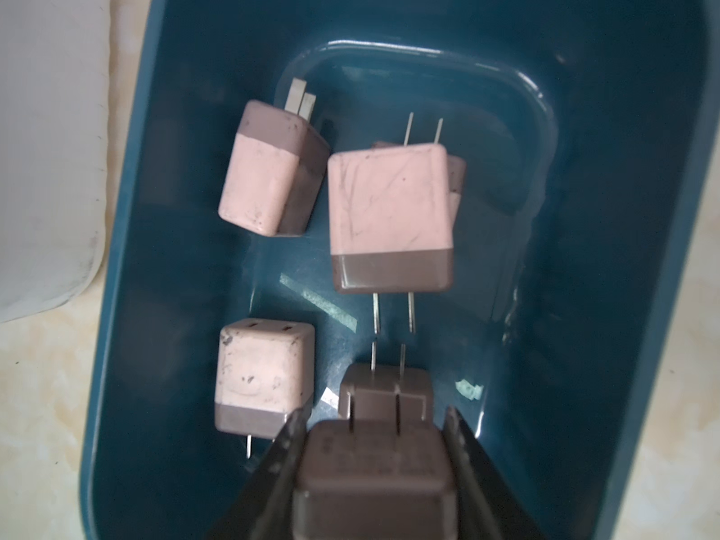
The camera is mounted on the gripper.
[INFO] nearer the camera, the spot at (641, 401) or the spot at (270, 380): The spot at (641, 401).
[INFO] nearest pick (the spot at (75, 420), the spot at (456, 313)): The spot at (456, 313).
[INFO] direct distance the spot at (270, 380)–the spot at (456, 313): 9.2 cm.
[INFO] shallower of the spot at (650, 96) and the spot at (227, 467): The spot at (650, 96).
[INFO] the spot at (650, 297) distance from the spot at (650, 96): 5.7 cm.
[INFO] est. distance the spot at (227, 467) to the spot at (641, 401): 17.9 cm.
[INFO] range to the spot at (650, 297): 7.6 cm.
